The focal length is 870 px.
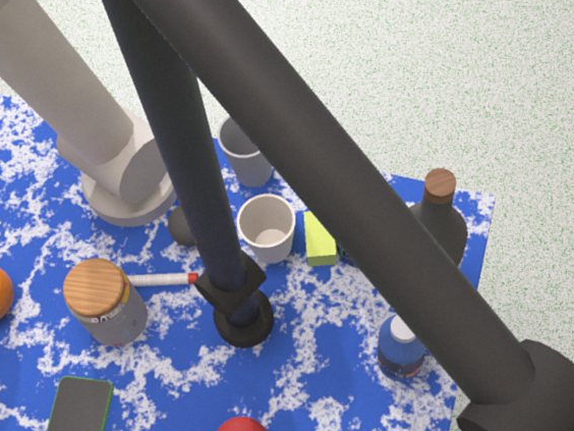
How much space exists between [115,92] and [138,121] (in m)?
1.014

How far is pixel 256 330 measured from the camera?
1053mm

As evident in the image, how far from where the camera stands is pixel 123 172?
104.4 cm

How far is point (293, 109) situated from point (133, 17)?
0.119 metres

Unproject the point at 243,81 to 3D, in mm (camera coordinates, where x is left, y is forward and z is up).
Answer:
(22, 446, 69)

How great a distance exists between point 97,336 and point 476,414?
67.5 cm

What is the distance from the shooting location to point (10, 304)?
1103 millimetres

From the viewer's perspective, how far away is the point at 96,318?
100.3 centimetres

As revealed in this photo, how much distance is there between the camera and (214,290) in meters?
0.939

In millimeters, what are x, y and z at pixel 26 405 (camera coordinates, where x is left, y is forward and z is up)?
(320, 1072, -233)

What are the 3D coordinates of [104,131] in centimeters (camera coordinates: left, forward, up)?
(20.8, 99.4, 9.5)

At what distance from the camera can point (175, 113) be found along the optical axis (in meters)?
0.599

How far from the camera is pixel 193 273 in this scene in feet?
3.661

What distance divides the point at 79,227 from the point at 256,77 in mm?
778

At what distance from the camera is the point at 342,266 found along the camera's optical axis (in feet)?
3.667

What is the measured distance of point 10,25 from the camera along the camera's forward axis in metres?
0.780
